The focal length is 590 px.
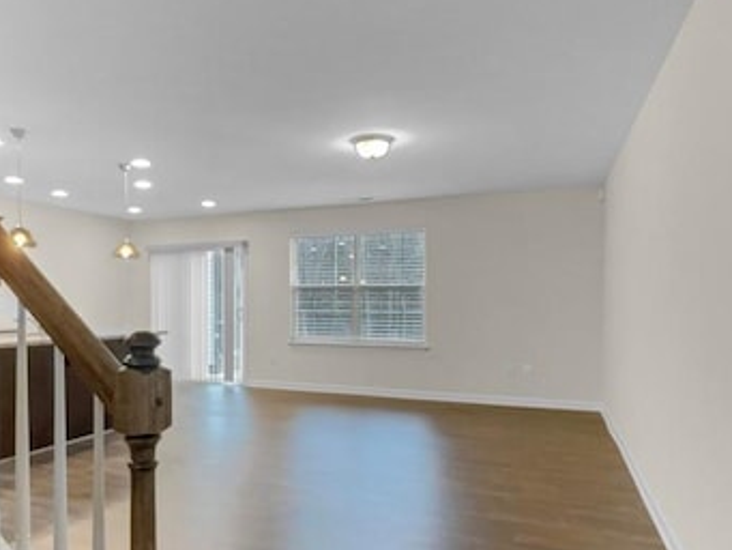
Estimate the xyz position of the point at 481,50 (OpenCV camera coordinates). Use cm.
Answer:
(53, -107, 306)

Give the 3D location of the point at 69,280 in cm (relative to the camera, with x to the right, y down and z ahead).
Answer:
(-404, 8, 761)

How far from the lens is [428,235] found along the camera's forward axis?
7371 mm

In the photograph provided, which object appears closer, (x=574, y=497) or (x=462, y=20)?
(x=462, y=20)

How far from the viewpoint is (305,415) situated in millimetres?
6040

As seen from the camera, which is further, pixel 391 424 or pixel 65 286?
pixel 65 286

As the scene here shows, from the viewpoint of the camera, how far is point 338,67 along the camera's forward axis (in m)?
3.16

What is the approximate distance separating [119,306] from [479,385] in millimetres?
5294

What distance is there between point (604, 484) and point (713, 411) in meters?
1.96

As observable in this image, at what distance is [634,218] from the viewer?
14.2 feet

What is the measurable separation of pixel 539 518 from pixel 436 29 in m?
2.57

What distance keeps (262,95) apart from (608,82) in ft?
6.35

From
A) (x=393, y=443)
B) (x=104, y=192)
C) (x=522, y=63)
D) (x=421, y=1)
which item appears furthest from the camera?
(x=104, y=192)

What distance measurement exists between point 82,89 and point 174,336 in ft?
18.6

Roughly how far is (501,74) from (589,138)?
1.68 m

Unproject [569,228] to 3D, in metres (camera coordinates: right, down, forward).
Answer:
(2.13, -0.47, 6.81)

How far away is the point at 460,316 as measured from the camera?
718 centimetres

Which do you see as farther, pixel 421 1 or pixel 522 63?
pixel 522 63

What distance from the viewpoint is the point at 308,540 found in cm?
289

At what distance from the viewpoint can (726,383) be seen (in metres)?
2.12

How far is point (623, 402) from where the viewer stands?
4.78m

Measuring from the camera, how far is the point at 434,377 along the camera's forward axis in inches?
285

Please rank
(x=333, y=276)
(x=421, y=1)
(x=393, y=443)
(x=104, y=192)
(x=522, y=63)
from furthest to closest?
(x=333, y=276), (x=104, y=192), (x=393, y=443), (x=522, y=63), (x=421, y=1)
